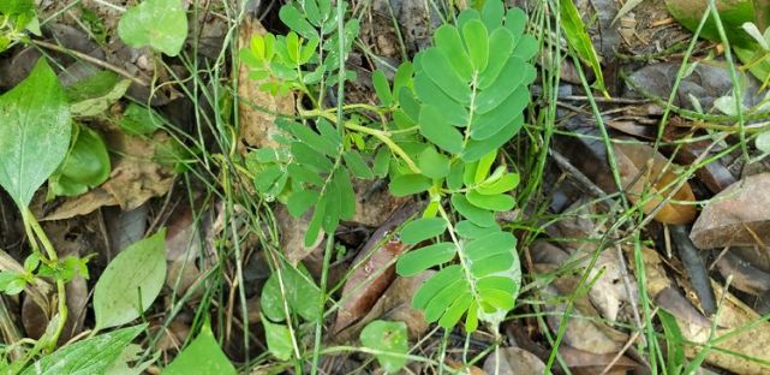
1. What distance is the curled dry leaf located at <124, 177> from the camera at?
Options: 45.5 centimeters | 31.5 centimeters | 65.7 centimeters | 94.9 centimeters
31.5 centimeters
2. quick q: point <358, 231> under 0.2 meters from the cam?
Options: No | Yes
No
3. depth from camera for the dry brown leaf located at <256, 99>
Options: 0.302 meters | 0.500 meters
0.302 meters
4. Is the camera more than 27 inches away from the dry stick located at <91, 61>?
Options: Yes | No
No
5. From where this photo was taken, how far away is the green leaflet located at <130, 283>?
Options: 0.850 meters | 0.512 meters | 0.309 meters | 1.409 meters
0.309 meters
